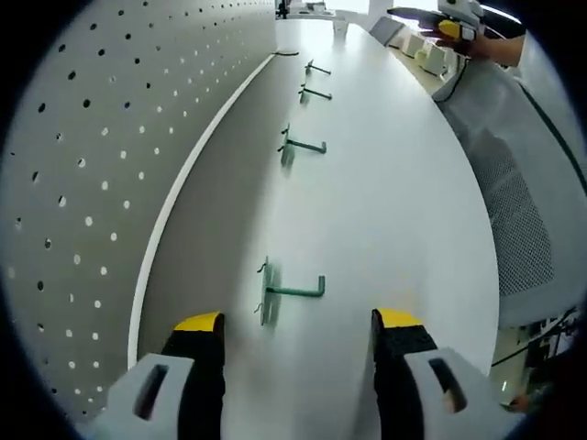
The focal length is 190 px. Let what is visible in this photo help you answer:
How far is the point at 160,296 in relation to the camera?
0.403ft

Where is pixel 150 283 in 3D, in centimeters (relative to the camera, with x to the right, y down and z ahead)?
(-12.5, 5.1, 12.7)

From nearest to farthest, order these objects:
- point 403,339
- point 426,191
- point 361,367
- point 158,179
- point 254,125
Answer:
point 403,339 → point 361,367 → point 158,179 → point 426,191 → point 254,125

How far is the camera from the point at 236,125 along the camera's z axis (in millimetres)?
203

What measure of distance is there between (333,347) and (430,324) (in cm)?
8.3

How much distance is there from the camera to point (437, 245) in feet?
0.459

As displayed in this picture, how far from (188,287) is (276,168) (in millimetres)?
128

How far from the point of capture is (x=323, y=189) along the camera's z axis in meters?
0.163

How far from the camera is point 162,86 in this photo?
0.101 m

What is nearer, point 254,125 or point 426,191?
point 426,191

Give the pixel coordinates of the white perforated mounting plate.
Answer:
(83, 164)

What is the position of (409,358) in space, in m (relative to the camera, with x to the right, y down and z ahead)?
(0.046, 0.054, 0.054)

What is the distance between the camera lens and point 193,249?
141 mm

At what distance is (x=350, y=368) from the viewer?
104 millimetres

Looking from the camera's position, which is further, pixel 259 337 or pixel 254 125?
pixel 254 125

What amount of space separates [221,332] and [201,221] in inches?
3.70

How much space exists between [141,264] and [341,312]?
0.538ft

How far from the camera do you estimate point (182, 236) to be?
0.145 metres

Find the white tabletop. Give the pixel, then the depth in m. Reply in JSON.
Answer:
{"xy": [404, 210], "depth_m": 0.154}
